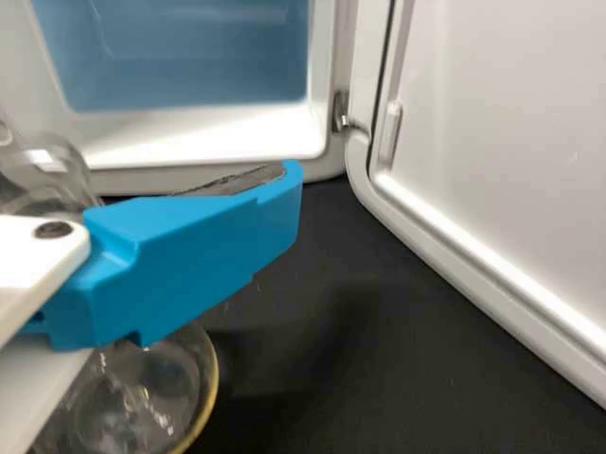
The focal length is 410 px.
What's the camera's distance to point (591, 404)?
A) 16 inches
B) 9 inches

B) 9 inches

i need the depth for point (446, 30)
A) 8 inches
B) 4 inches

A) 8 inches

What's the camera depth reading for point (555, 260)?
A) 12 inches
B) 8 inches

B) 8 inches

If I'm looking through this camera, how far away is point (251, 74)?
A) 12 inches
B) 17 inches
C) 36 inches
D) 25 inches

B) 17 inches

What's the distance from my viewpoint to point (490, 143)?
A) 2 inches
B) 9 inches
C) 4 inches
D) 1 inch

B) 9 inches

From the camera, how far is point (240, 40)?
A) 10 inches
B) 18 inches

B) 18 inches

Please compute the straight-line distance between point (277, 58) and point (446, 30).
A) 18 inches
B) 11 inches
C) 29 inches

B) 11 inches

